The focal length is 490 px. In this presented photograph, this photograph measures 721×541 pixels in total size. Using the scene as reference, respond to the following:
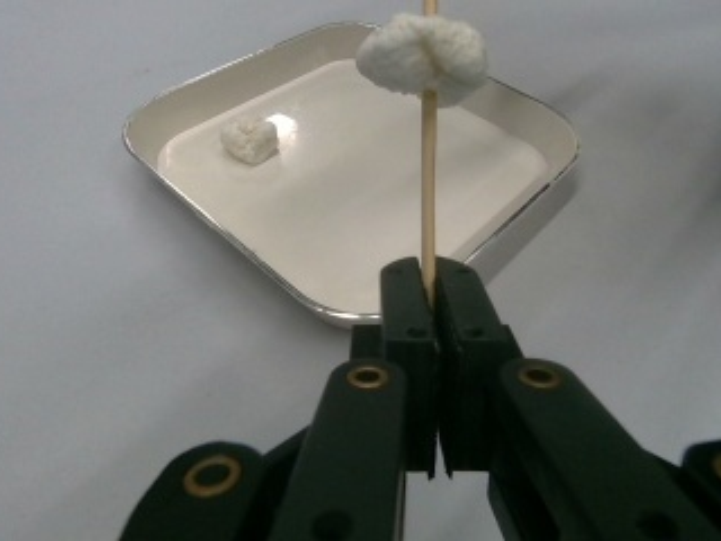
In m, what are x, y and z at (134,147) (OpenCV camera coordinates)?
(-0.089, -0.048, 0.195)

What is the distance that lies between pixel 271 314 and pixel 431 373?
0.319ft

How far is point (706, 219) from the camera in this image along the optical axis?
200 mm

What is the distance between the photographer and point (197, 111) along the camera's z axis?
0.22m

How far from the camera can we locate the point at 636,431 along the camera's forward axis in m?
0.14

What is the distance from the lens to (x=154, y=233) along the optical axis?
187mm

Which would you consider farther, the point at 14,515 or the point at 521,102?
the point at 521,102

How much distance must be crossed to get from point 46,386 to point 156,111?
12.0cm

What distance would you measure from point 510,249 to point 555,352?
0.04m

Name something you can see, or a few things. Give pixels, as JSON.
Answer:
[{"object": "thin wooden skewer", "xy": [429, 179]}]

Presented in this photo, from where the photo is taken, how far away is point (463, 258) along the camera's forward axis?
0.18 m

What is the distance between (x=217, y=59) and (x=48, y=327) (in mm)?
173

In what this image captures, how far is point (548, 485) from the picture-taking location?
0.177 feet

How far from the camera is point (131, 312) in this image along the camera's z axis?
0.538 ft

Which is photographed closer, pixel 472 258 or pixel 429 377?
pixel 429 377

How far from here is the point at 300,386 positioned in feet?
0.49

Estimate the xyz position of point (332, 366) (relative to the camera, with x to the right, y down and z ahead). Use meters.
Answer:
(-0.009, 0.030, 0.153)

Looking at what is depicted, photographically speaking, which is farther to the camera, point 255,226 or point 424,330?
point 255,226
